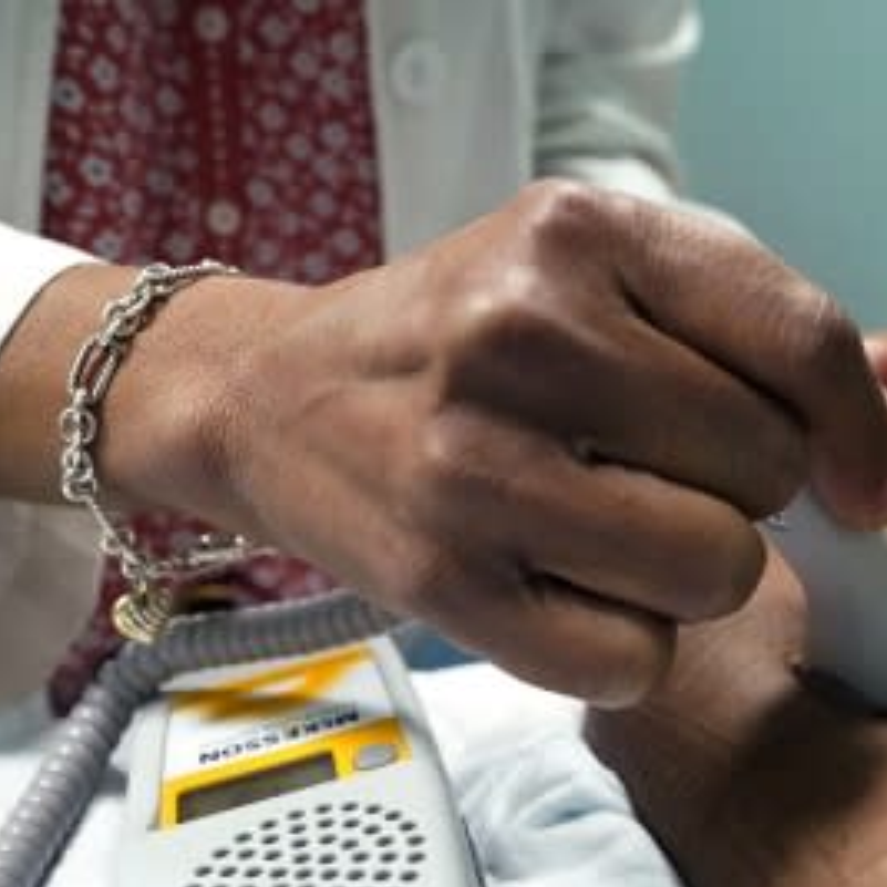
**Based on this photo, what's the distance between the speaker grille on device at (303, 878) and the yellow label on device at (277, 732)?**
6.5 cm

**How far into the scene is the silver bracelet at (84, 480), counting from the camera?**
35.6 cm

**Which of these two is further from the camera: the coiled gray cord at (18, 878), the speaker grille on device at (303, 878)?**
The coiled gray cord

